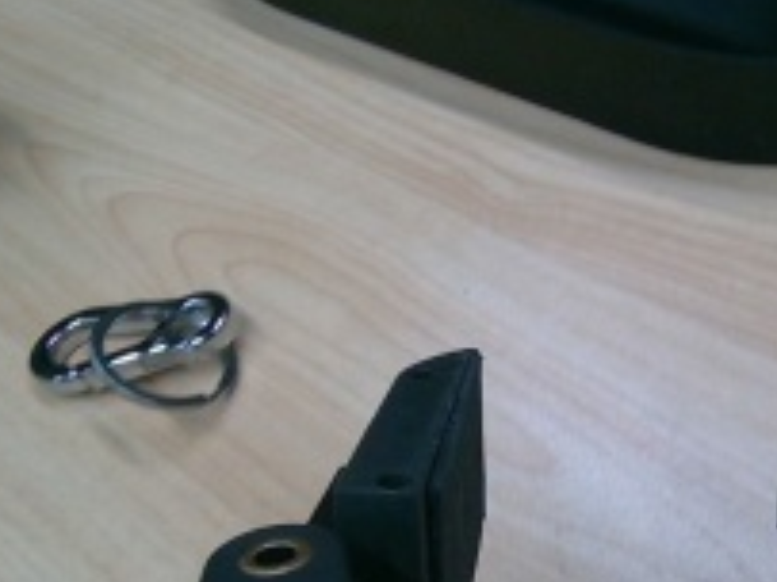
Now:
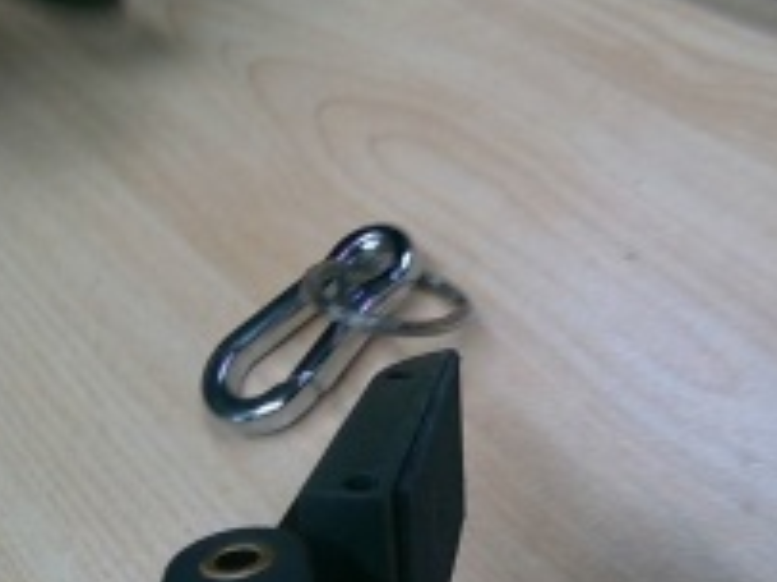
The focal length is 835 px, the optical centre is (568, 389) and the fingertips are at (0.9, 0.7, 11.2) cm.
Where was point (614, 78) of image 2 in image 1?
[442, 200]
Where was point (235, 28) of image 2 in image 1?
[100, 165]
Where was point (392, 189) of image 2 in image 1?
[245, 309]
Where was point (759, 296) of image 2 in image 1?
[568, 386]
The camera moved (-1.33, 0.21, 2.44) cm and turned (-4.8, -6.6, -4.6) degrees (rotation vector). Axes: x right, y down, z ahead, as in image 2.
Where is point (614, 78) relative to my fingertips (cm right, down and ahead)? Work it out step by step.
Same point in image 1: (442, 200)
Lens distortion: small
Without the rotation = (442, 200) rotated by (4.8, 6.6, 4.6) degrees = (556, 121)
Parallax in x = 556 - 614 = -58 px
Pixels from centre = 556 - 568 = -12 px
Depth = (focal length * move right - pixels from centre * move ahead) / parallax = (835 * (-1.33) - (-12) * 2.44) / (-58) = (-1110.55 - (-29.28)) / (-58) = -1081.27 / (-58) = 18.6 cm
Right of the camera = (x - centre x) * depth / focal length = (614 - 568) * 18.6 / 835 = 1.0 cm
Down from the camera = (y - centre y) * depth / focal length = (78 - 389) * 18.6 / 835 = -6.9 cm
From the fingertips = (right, down, depth) - fingertips = (1.0, -6.9, 18.6) - (0.9, 0.7, 11.2) = (0.1, -7.6, 7.4) cm
Is that point where the fingertips would close? no
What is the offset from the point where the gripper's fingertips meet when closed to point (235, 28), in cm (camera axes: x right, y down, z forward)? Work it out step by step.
Same point in image 1: (100, 165)
Lens distortion: small
Without the rotation = (100, 165) rotated by (4.8, 6.6, 4.6) degrees = (230, 70)
Parallax in y = 70 - 28 = 42 px
Pixels from centre = 70 - 389 = -319 px
Depth = (focal length * move down - pixels from centre * move ahead) / parallax = (835 * 0.21 - (-319) * 2.44) / 42 = (175.35 - (-778.36)) / 42 = 953.71 / 42 = 22.7 cm
Right of the camera = (x - centre x) * depth / focal length = (235 - 568) * 22.7 / 835 = -9.1 cm
Down from the camera = (y - centre y) * depth / focal length = (28 - 389) * 22.7 / 835 = -9.8 cm
From the fingertips = (right, down, depth) - fingertips = (-9.1, -9.8, 22.7) - (0.9, 0.7, 11.2) = (-10.0, -10.5, 11.5) cm
Is that point where the fingertips would close? no
